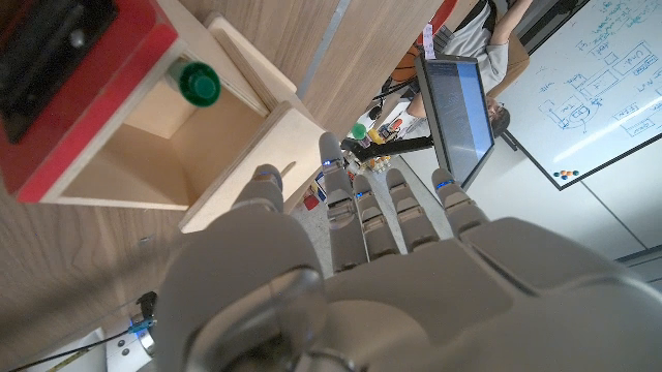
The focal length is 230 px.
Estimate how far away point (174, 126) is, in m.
0.235
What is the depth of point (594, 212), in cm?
162.3
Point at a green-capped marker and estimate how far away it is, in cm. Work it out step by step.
Pixel: (193, 75)
Edge pixels: (182, 94), (209, 67)
Apparent size = √((209 - 182)² + (94 - 67)²) = 38 px
Real size ≈ 1.7 cm
Distance = focal length × real size / apparent size = 230 × 1.7 / 38 = 10.3 cm
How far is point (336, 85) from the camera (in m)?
0.407
